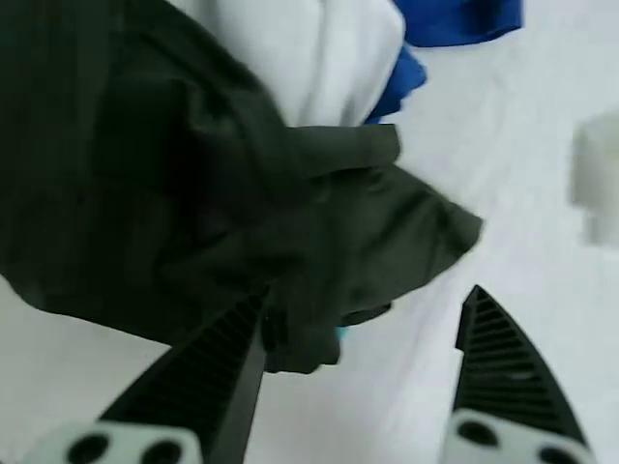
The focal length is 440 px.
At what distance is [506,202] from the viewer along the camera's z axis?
22.2 cm

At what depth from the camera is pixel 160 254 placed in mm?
189

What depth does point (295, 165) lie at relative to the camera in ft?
0.536

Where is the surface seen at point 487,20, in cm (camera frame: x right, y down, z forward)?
(8.1, -9.6, 19.9)

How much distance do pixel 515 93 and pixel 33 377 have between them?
1.030 ft

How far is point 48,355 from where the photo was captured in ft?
0.856

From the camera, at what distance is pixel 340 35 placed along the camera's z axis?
0.183 meters

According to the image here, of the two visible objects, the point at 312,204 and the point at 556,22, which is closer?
the point at 312,204

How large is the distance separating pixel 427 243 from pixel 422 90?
0.079 meters

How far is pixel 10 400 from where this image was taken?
267 millimetres

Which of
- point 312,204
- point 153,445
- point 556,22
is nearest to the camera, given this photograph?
point 153,445

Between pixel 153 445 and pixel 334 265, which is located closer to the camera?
pixel 153 445

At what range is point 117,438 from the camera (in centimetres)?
7.2

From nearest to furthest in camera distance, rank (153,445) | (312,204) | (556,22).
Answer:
(153,445), (312,204), (556,22)

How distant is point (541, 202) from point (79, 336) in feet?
0.867

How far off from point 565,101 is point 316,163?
0.136 m

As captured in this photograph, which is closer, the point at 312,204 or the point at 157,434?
the point at 157,434

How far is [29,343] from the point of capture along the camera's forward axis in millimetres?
262

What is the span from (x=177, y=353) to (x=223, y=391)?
1.5cm

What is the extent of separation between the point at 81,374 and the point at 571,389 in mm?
271

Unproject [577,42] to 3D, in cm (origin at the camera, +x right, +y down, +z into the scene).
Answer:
(13.0, -9.2, 21.2)

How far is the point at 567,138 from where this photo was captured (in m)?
0.216

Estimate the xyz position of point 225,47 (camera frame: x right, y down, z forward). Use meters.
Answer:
(-0.035, -0.077, 0.183)
